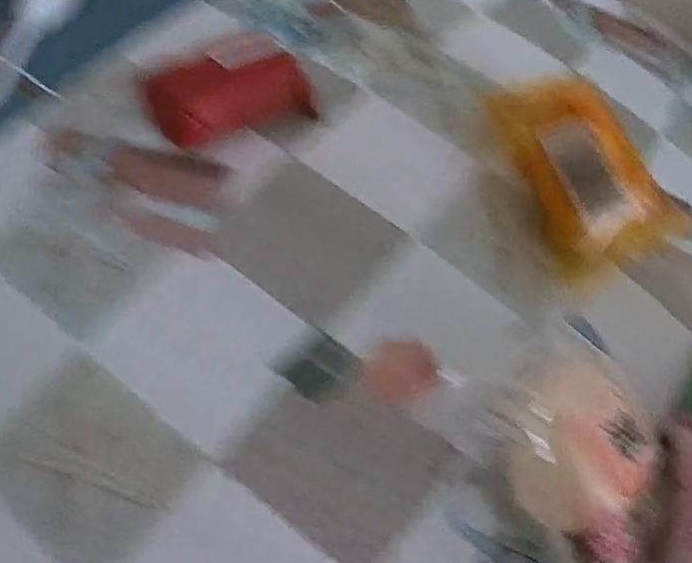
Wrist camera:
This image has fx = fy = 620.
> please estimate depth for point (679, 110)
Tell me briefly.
Close to 13.9 inches.
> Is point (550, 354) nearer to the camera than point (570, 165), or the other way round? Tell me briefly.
Point (550, 354).
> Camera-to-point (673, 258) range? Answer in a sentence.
Point (673, 258) sits about 11.1 inches away.
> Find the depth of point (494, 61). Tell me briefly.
Looks like 13.2 inches.
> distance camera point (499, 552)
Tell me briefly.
7.7 inches, roughly.
